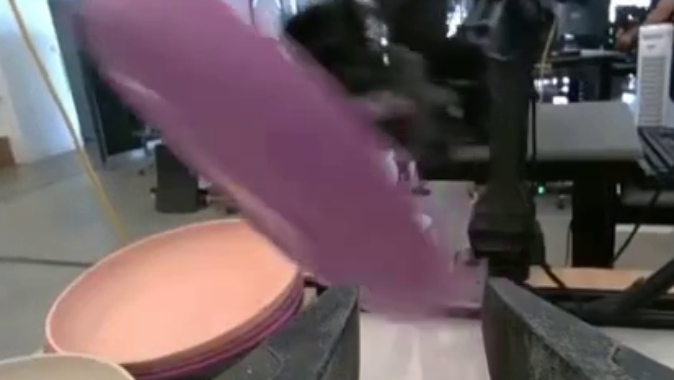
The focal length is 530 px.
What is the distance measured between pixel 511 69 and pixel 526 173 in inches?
5.26

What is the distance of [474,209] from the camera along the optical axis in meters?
0.684

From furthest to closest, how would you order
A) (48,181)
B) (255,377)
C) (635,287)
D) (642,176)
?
(48,181), (642,176), (635,287), (255,377)

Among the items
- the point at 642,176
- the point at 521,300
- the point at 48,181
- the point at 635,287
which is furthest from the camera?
the point at 48,181

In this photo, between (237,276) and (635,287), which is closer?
(237,276)

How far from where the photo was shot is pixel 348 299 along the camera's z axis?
0.306 feet

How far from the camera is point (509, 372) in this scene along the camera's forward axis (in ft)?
0.280

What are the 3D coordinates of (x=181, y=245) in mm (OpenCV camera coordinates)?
(-135, 49, 473)

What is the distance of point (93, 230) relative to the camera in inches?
140.92

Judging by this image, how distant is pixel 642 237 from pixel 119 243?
9.975 ft

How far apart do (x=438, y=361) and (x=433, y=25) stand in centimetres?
38.0

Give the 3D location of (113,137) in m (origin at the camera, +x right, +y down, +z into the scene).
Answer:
(-2.121, -0.490, 5.222)

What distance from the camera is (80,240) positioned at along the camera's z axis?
134.94 inches

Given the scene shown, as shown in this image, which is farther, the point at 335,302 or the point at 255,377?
the point at 335,302

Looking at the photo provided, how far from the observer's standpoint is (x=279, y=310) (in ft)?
1.202

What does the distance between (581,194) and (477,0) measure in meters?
0.483

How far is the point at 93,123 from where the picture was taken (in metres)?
5.244

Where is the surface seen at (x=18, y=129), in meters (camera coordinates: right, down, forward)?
(-3.092, -0.581, 5.390)

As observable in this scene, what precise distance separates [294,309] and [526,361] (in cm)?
31.7

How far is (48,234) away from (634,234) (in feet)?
11.974

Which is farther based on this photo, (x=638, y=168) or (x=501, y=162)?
(x=638, y=168)

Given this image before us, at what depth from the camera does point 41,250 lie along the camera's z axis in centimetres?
330.3

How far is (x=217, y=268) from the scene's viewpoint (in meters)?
0.450
